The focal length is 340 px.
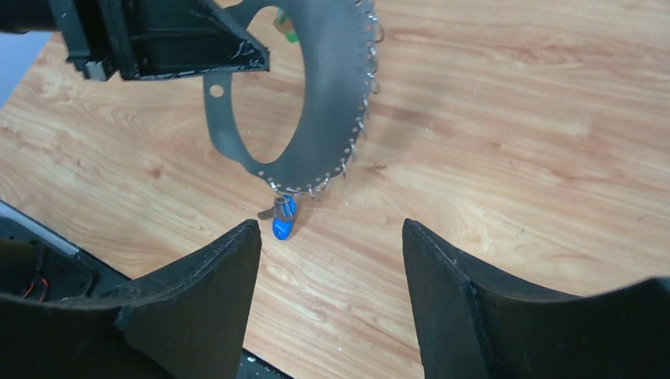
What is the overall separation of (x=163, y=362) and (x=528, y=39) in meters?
0.393

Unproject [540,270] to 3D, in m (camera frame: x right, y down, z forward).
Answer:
(0.166, 0.066, 0.268)

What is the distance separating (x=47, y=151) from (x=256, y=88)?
12.57 inches

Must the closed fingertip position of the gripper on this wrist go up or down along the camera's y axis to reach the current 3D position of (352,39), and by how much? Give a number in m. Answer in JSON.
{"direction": "up", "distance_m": 0.116}

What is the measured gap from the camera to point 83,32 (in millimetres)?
166

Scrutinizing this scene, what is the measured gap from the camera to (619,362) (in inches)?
1.57

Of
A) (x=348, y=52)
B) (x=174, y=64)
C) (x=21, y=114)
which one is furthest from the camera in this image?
(x=21, y=114)

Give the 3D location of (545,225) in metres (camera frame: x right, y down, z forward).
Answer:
(0.176, 0.031, 0.277)

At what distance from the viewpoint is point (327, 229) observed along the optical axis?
1.066ft

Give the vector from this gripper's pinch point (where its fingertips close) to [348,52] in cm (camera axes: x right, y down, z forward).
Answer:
(1.7, -10.9, 7.8)

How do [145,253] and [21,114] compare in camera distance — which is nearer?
[145,253]

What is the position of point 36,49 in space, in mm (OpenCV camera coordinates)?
(-503, -236, 574)

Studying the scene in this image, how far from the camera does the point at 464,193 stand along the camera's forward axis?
0.990 ft

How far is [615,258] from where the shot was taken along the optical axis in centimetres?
25.8

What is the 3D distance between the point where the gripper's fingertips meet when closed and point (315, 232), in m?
0.180

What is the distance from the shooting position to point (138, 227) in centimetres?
38.4

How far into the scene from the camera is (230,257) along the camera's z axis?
0.105 m

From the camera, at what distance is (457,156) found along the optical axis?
0.314m

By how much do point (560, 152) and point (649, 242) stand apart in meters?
0.091

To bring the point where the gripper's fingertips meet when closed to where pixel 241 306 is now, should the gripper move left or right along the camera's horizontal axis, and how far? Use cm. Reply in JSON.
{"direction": "left", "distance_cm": 2.5}

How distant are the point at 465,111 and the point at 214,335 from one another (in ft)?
1.002

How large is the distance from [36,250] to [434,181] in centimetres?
45.3

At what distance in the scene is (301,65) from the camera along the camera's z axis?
39.4 cm

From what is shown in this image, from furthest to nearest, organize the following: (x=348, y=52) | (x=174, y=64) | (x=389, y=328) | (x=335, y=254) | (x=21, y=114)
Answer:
(x=21, y=114) → (x=335, y=254) → (x=389, y=328) → (x=348, y=52) → (x=174, y=64)

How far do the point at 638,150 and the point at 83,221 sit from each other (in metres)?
0.575

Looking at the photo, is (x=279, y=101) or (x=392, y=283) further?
(x=279, y=101)

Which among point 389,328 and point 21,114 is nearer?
point 389,328
